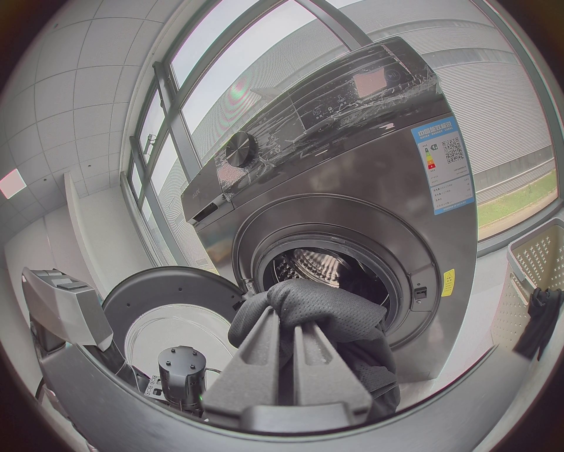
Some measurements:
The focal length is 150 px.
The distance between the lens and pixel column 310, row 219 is 0.237 m.
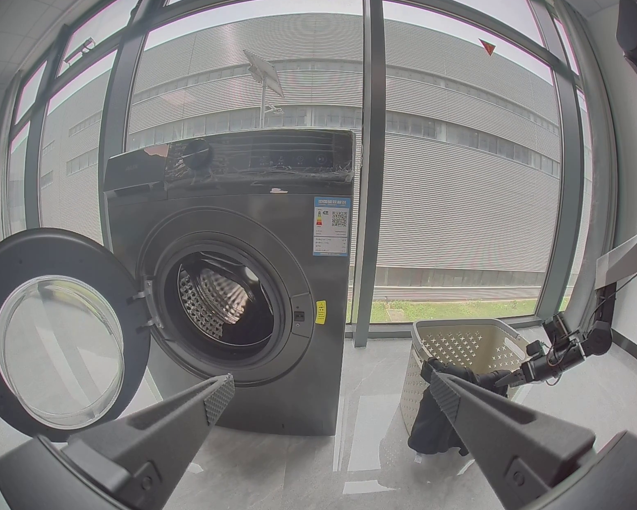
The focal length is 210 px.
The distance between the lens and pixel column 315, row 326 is 0.444 m.
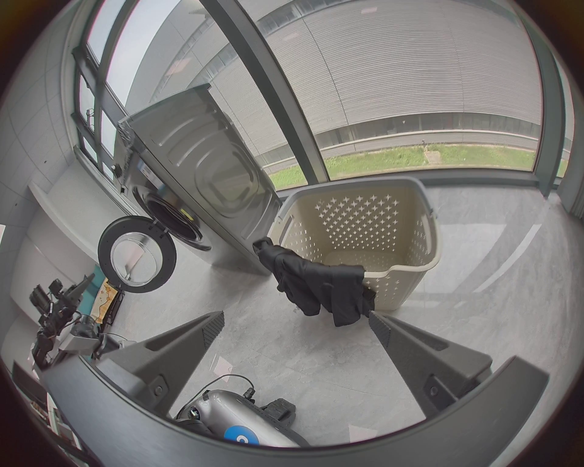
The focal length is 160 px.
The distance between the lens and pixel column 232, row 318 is 0.710 m.
